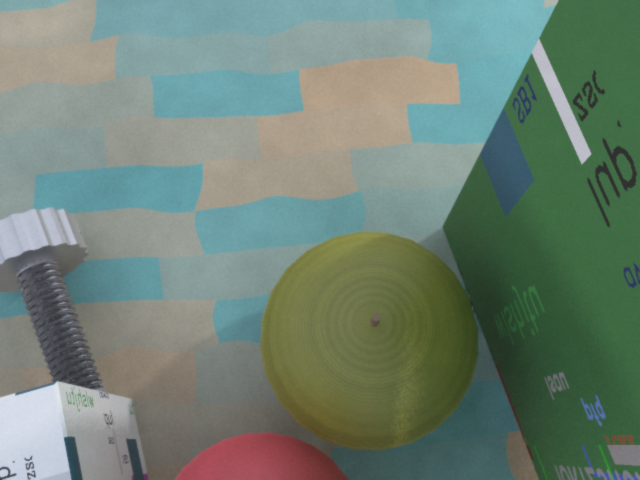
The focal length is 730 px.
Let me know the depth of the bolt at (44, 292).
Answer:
about 25.6 cm
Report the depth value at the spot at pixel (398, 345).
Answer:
about 21.0 cm
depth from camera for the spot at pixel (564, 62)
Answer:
about 14.6 cm
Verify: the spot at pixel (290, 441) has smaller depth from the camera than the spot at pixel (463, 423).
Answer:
yes
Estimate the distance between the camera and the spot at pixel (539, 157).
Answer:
about 17.3 cm
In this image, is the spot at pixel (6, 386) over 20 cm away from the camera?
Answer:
yes
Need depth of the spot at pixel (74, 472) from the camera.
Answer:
about 19.0 cm
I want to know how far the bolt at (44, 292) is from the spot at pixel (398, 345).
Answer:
about 12.9 cm
